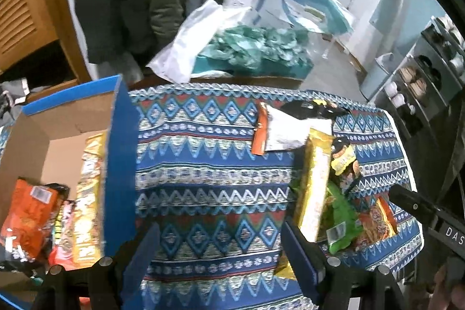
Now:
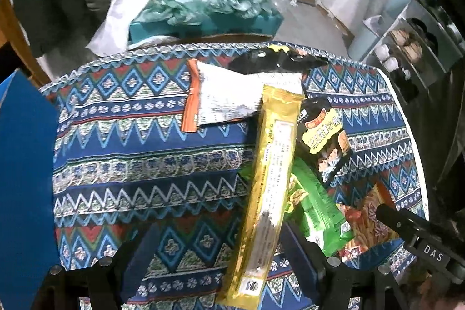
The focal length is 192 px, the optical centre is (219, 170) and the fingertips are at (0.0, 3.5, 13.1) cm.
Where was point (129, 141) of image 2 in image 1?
[214, 155]
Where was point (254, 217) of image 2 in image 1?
[303, 215]
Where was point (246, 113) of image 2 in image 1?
[297, 146]
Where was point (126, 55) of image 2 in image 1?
[204, 86]
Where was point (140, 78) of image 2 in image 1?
[217, 108]
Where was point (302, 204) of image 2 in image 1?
[332, 205]
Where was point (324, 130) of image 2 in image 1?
[344, 159]
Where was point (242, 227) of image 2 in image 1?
[295, 223]
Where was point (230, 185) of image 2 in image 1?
[284, 193]
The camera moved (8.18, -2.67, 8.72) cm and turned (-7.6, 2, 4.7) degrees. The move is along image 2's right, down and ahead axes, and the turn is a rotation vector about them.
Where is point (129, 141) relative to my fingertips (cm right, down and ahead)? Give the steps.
Same point in image 1: (214, 155)
Lens distortion: too large to triangulate
Depth ≈ 20.0 cm
Right of the camera ≈ -10.2 cm
Down from the camera ≈ -3.4 cm
Offset = (right, down, depth) - fingertips = (-10.2, -3.4, 20.0) - (0.0, 3.5, 13.1) = (-10.2, -6.9, 6.9) cm
If I closed now, would that point be between the fingertips? no
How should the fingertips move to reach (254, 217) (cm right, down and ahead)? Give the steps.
Same point in image 1: (303, 215)
Lens distortion: too large to triangulate
Depth ≈ 15.1 cm
Right of the camera = (x - centre x) × depth / focal length = (254 - 219) × 15.1 / 192 = 2.8 cm
Down from the camera = (y - centre y) × depth / focal length = (217 - 170) × 15.1 / 192 = 3.7 cm
Offset = (right, down, depth) - fingertips = (2.8, 3.7, 15.1) - (0.0, 3.5, 13.1) = (2.8, 0.2, 2.0) cm
If I closed now, would that point be between the fingertips? no
